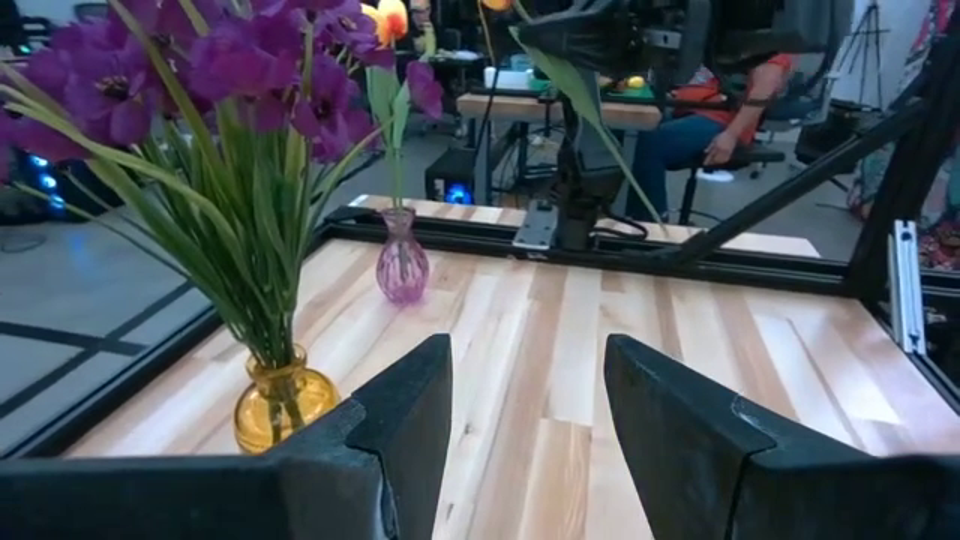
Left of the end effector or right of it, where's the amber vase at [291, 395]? Left.
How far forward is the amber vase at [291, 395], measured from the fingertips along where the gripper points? 0.15m.
